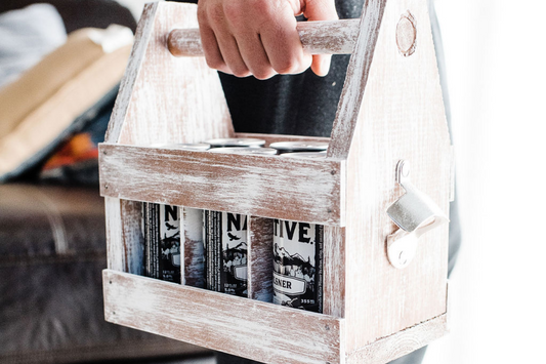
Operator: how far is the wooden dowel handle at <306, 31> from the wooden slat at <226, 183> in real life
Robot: approx. 5.9 in
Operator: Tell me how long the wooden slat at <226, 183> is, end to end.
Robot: approx. 8.2 in
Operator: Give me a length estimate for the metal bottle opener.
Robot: approx. 3.4 in
